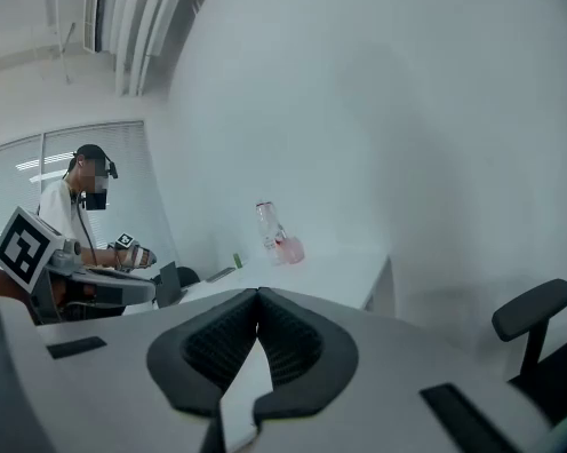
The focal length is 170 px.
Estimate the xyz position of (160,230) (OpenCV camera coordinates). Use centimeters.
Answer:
(-110.9, 6.3, 135.0)

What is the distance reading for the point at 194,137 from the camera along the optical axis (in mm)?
1099

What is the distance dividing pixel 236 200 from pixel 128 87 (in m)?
1.884

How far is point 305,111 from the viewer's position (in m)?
0.521

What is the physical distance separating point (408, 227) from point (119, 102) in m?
2.496

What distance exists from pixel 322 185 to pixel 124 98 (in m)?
2.227

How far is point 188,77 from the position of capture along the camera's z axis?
0.939 m

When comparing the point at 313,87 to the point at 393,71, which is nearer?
the point at 393,71

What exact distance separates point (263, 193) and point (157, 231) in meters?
1.189

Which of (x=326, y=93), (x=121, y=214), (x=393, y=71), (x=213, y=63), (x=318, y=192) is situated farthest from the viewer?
(x=121, y=214)

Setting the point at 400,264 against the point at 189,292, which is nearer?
the point at 400,264

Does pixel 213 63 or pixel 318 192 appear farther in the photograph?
pixel 213 63

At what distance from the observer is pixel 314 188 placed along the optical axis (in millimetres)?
611

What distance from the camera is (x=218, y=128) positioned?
2.837 feet

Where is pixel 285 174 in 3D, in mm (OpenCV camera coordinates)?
(9, -208, 675)

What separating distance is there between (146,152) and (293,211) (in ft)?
5.324

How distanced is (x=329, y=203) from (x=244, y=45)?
838 millimetres

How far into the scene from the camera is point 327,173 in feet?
1.836

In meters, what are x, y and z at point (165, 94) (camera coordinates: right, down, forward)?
(-1.355, -1.524, 1.380)

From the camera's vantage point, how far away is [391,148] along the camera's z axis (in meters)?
0.407

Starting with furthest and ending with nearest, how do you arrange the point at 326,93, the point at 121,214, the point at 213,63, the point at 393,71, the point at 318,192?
the point at 121,214
the point at 213,63
the point at 318,192
the point at 326,93
the point at 393,71

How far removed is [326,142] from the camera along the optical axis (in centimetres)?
52.0

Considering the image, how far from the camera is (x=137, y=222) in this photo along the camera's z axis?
1213 millimetres
